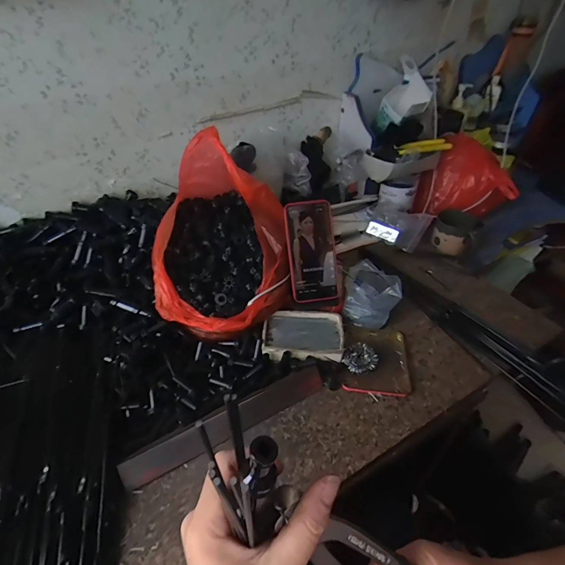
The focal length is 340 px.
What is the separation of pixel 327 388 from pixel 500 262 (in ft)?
2.781

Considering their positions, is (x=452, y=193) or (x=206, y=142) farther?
(x=452, y=193)

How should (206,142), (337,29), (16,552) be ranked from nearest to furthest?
1. (16,552)
2. (206,142)
3. (337,29)

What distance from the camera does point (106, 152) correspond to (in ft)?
2.220

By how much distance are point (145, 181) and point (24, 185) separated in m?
0.217

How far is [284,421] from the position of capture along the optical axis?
1.552 feet

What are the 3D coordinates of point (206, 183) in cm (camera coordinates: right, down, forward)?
(-13.7, -17.9, 60.6)

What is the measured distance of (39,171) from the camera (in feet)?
2.095

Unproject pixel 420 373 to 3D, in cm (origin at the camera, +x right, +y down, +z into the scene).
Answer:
(21.4, 14.2, 52.3)

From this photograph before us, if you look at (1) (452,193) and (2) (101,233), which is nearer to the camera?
(2) (101,233)

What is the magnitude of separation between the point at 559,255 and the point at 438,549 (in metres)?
1.343

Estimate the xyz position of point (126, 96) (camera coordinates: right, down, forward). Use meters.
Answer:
(-0.294, -0.350, 0.636)

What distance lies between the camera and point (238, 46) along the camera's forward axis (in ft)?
2.244

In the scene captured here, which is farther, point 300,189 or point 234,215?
point 300,189

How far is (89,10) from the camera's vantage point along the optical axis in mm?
546

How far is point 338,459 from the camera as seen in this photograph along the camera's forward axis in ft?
1.428

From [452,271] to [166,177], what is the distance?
25.68 inches

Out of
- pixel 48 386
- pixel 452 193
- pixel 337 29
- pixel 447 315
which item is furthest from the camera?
pixel 452 193

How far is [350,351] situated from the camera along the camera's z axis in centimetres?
53.7

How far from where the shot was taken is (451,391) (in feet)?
1.639

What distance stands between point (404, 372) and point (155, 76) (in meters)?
0.689

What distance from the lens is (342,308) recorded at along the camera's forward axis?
59.4 cm

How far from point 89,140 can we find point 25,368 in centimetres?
43.2
